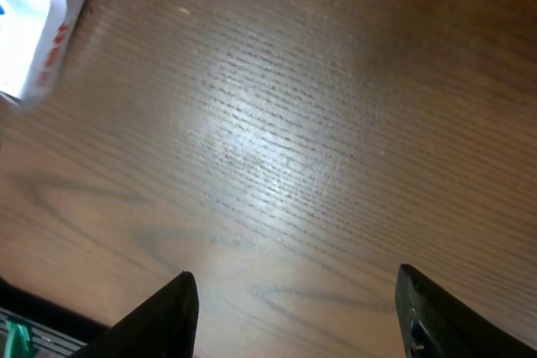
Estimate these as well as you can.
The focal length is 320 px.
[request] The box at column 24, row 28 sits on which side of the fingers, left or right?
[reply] Left.
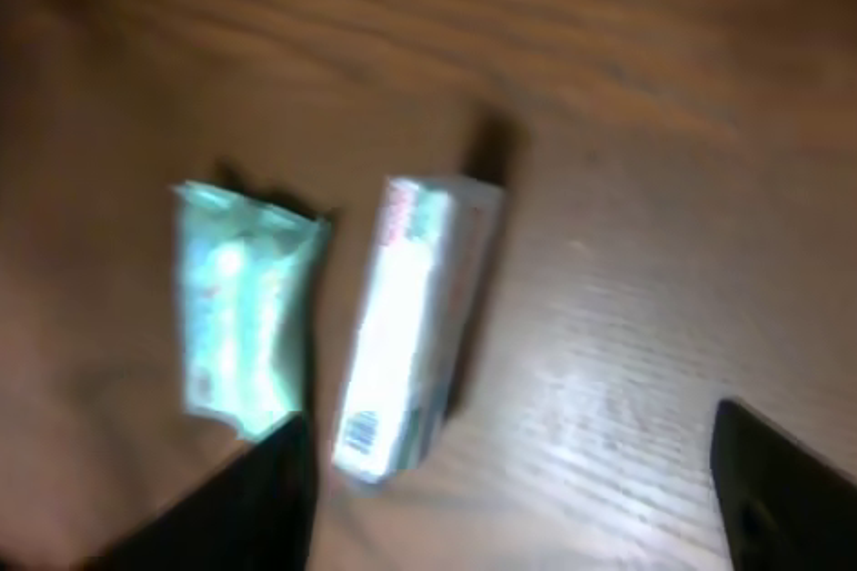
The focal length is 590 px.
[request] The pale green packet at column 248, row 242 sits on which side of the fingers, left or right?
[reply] Left.
